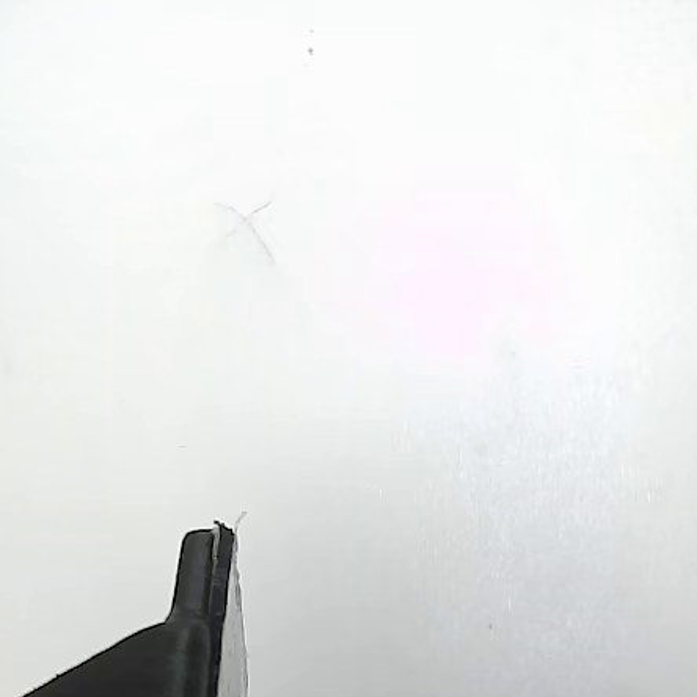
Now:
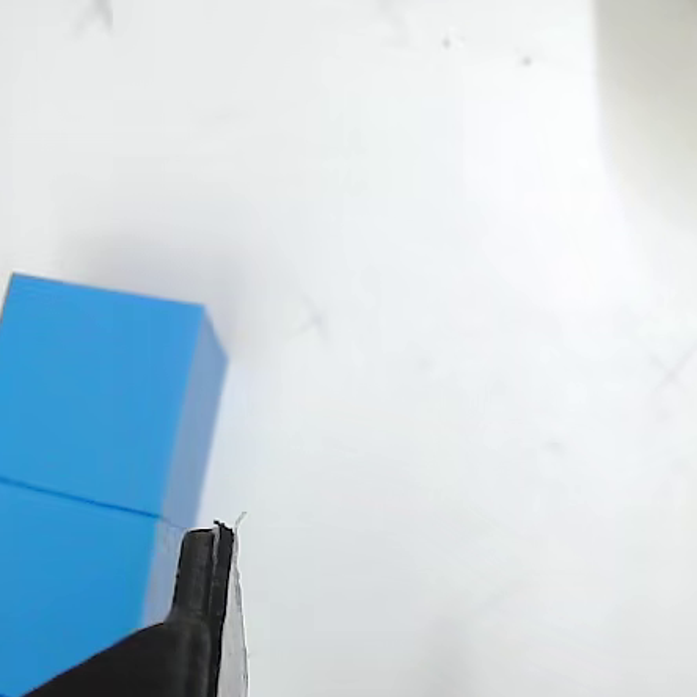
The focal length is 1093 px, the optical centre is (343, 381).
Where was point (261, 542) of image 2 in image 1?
out of view
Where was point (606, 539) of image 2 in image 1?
out of view
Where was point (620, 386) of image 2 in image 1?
out of view
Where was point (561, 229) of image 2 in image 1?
out of view
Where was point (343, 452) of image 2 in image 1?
out of view
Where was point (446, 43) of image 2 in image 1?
out of view
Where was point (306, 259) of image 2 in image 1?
out of view
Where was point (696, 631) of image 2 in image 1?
[344, 43]
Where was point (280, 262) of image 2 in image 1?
out of view
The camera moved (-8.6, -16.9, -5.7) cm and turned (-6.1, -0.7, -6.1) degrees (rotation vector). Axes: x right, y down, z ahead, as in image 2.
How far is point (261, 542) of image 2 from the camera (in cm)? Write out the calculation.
Same point in image 1: out of view, so can't triangulate
Depth ≈ 28.5 cm
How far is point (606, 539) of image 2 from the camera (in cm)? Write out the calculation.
Same point in image 1: out of view, so can't triangulate
Depth ≈ 28.6 cm
